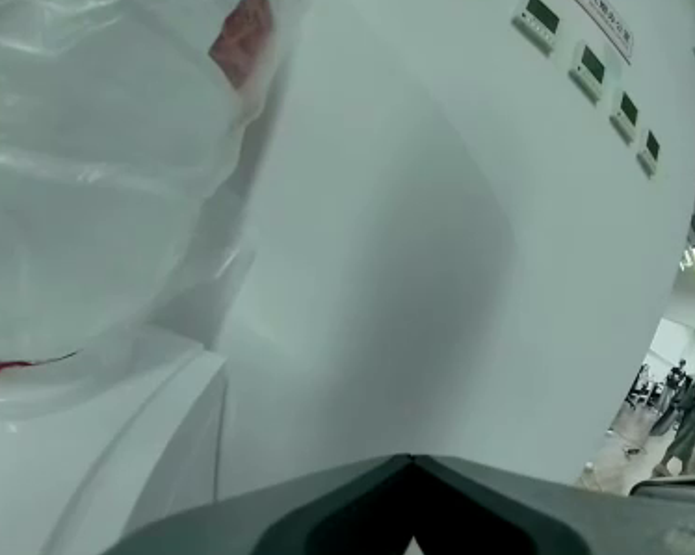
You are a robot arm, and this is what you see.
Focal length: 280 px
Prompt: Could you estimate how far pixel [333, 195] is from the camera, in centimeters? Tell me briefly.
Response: From the viewpoint of this photo, pixel [333, 195] is 31.1 centimeters away.

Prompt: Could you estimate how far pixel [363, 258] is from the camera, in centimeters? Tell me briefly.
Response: From the viewpoint of this photo, pixel [363, 258] is 32.7 centimeters away.

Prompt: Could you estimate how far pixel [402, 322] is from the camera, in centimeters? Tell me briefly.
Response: From the viewpoint of this photo, pixel [402, 322] is 34.8 centimeters away.

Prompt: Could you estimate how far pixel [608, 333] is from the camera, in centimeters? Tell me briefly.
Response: From the viewpoint of this photo, pixel [608, 333] is 43.4 centimeters away.

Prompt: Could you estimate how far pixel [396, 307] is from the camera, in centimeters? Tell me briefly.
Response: From the viewpoint of this photo, pixel [396, 307] is 34.3 centimeters away.

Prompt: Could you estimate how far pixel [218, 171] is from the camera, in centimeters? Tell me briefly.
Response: From the viewpoint of this photo, pixel [218, 171] is 19.9 centimeters away.

